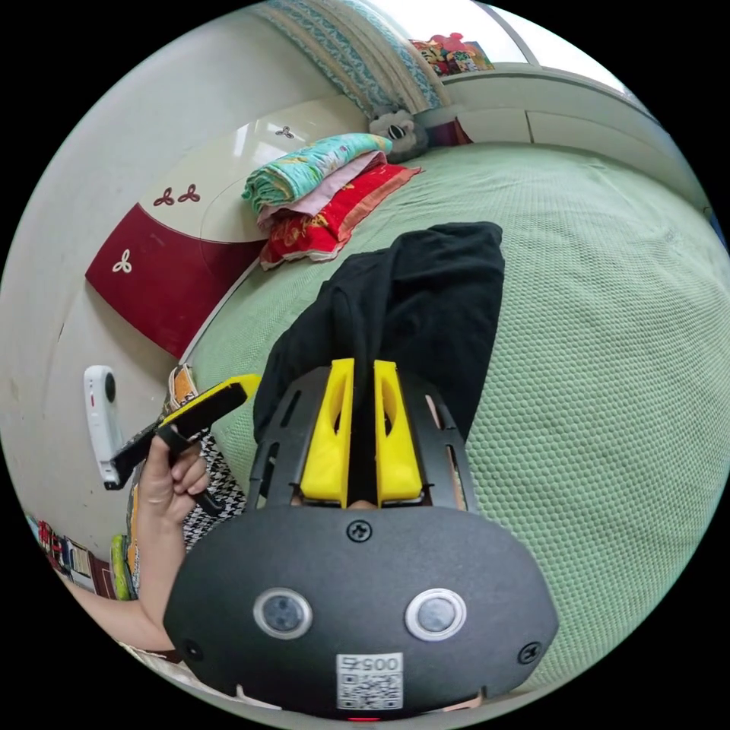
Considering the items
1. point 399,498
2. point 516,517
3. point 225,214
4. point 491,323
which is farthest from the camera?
point 225,214

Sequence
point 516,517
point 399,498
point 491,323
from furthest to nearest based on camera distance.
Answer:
point 491,323 → point 516,517 → point 399,498

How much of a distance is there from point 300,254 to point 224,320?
378 millimetres

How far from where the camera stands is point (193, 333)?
690 mm

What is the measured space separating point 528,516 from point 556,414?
3.65 inches

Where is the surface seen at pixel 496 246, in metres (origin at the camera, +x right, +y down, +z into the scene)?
(0.164, -0.158, 0.217)

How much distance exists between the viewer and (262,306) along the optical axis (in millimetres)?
574

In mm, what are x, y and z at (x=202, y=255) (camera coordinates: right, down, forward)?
(-646, -446, 607)

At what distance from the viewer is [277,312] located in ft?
1.629

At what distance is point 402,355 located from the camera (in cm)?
23.1

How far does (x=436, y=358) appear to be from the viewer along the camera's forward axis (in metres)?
0.212

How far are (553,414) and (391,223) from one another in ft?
1.842

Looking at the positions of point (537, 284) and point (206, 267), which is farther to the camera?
point (206, 267)

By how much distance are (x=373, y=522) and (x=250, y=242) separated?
100.2 cm

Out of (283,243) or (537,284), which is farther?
(283,243)

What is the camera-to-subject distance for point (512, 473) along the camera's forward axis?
0.477 feet

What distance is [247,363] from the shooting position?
45.0cm

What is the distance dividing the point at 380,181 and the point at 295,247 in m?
0.419

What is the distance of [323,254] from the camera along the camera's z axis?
21.21 inches

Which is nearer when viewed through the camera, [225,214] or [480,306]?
[480,306]

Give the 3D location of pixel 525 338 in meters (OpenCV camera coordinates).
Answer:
(0.166, -0.033, 0.189)

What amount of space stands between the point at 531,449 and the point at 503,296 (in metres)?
0.175

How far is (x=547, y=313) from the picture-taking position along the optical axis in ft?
0.607
